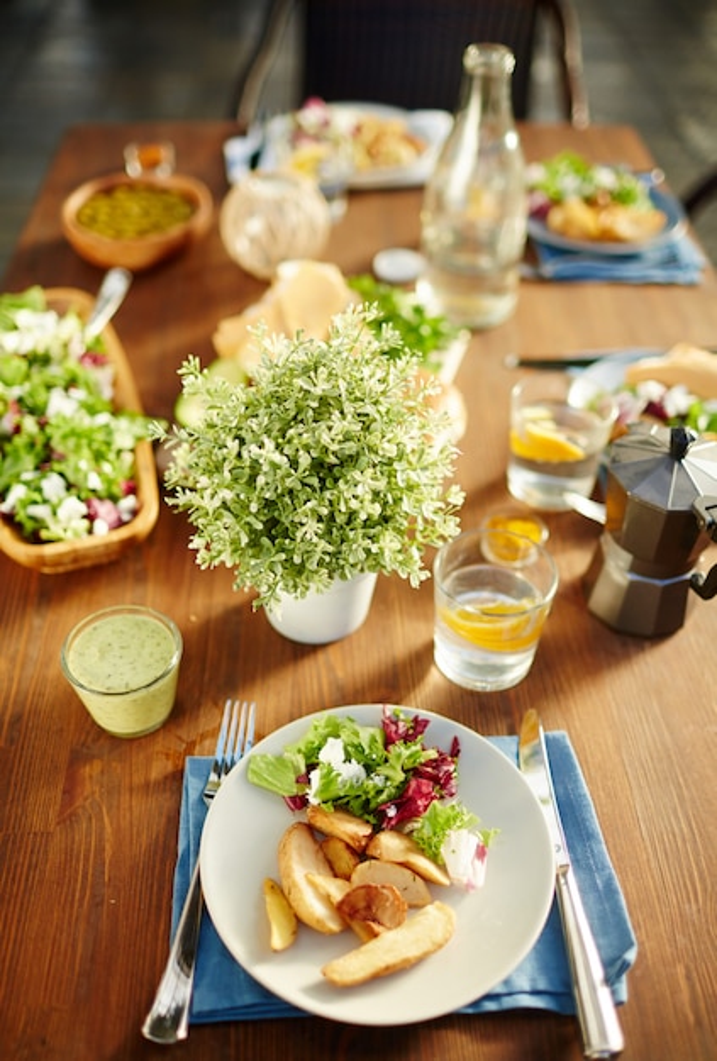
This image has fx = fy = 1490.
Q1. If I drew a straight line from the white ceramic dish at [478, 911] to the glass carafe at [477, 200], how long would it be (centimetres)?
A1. About 86.4 cm

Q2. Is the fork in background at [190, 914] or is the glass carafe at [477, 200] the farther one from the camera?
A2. The glass carafe

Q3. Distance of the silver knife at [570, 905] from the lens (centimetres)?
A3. About 99.6 cm

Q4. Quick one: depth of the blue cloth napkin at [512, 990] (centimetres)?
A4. About 96.0 cm

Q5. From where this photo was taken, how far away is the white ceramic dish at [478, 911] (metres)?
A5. About 0.981 m

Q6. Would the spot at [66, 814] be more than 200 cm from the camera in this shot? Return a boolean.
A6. False

